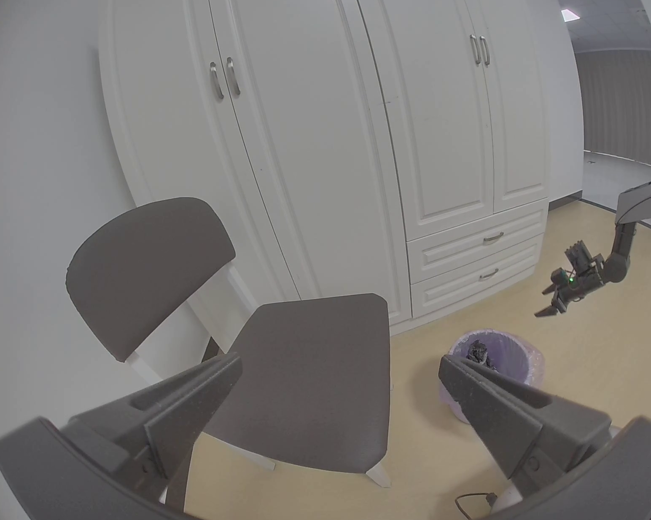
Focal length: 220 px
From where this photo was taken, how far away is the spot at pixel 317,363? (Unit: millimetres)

From the viewpoint of this photo, the spot at pixel 317,363 is 398mm away.

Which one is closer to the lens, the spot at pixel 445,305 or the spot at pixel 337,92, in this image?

In this photo, of the spot at pixel 445,305 and the spot at pixel 337,92, the one closer to the camera is the spot at pixel 337,92.

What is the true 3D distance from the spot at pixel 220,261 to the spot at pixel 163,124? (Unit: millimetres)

The distance of the spot at pixel 220,261 from the spot at pixel 163,124 is about 423mm.

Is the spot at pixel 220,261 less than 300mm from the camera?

no

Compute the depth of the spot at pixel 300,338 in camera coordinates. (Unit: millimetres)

The spot at pixel 300,338 is at a depth of 469mm.

